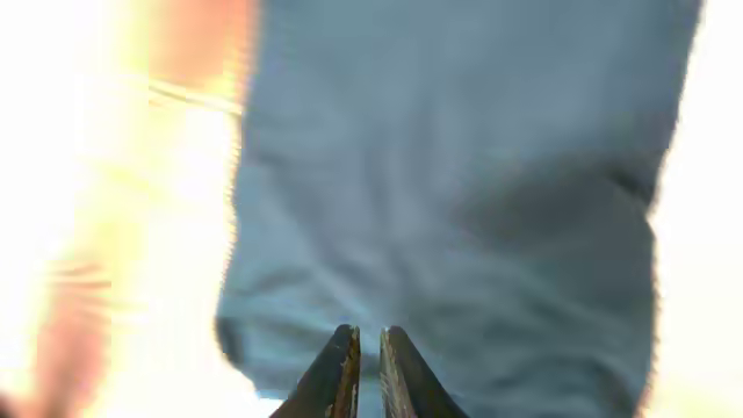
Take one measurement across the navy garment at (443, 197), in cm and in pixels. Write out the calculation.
True span ≈ 21.8 cm
Endpoints: (238, 170), (648, 224)
Span in pixels = √((648 − 238)² + (224 − 170)²) = 414 px
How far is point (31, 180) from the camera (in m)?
0.38
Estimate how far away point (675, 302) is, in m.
0.14
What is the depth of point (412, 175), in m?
0.18
